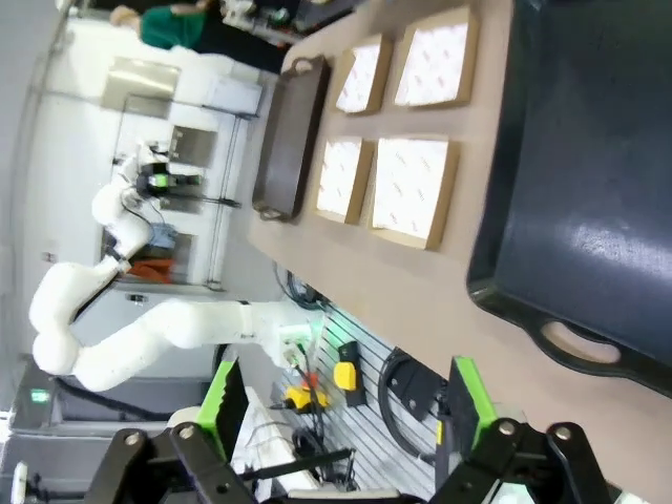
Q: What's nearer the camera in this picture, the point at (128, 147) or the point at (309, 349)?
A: The point at (309, 349).
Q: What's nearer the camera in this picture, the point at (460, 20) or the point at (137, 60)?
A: The point at (460, 20).
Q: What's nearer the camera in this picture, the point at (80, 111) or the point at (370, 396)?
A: The point at (370, 396).
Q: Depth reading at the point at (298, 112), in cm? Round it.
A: 86 centimetres.
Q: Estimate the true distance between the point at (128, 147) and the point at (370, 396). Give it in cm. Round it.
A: 377 centimetres.
